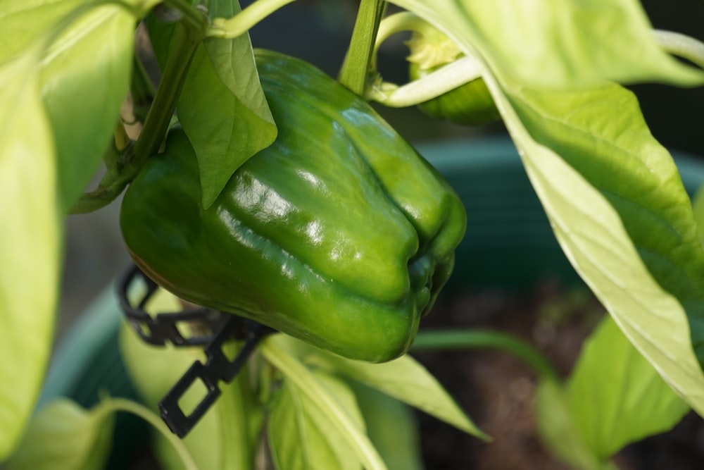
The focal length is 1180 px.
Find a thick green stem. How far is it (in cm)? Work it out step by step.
Pixel: (155, 114)
Edges: (91, 211), (203, 15)
Size in the image = √((203 − 91)² + (211 − 15)²) = 226 px
Physical size ≈ 5.6 cm
Distance = focal length × physical size / size in the image = 1180 × 5.6 / 226 = 29.2 cm
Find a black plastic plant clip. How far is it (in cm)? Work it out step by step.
Pixel: (210, 343)
Edges: (130, 270), (219, 395)
Size in the image = √((219 − 130)² + (395 − 270)²) = 153 px
Physical size ≈ 4.6 cm
Distance = focal length × physical size / size in the image = 1180 × 4.6 / 153 = 35.5 cm
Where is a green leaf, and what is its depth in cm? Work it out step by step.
Pixel: (390, 381)
Edges: (278, 337), (487, 436)
Size in the image = √((487 − 278)² + (436 − 337)²) = 231 px
Physical size ≈ 7.7 cm
Distance = focal length × physical size / size in the image = 1180 × 7.7 / 231 = 39.3 cm
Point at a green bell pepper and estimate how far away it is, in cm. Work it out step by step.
Pixel: (303, 223)
Edges: (126, 194), (455, 245)
Size in the image = √((455 − 126)² + (245 − 194)²) = 333 px
Physical size ≈ 8.7 cm
Distance = focal length × physical size / size in the image = 1180 × 8.7 / 333 = 30.8 cm
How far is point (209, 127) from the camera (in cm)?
28.4
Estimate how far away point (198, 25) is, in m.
0.268
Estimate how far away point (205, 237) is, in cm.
30.9
